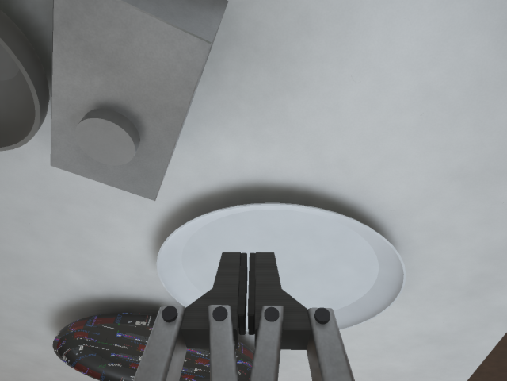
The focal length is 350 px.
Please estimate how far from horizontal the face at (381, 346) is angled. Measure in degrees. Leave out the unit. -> 0
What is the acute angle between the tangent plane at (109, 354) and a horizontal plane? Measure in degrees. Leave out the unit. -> 0
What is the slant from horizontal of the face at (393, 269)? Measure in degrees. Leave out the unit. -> 33
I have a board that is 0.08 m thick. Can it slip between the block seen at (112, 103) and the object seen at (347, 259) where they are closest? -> No
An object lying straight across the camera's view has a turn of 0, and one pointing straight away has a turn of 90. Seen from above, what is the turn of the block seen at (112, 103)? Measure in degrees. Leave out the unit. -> 66
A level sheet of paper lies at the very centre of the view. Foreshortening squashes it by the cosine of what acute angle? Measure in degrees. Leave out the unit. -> 46
